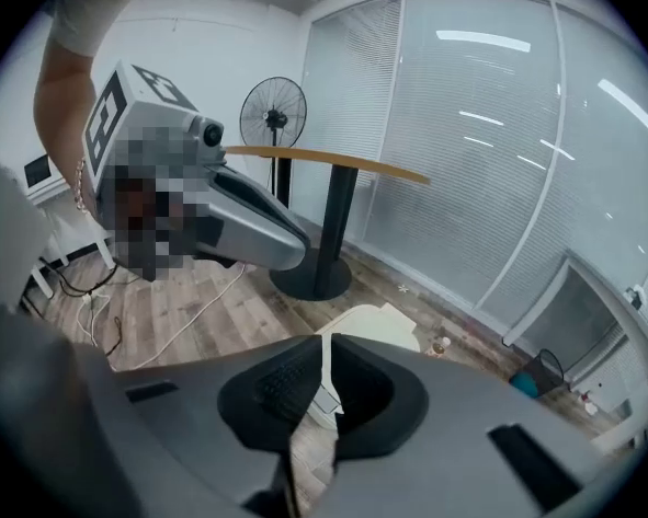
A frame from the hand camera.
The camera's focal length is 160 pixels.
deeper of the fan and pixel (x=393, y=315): fan
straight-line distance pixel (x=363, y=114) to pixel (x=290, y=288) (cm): 141.0
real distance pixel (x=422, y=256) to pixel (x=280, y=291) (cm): 104.4
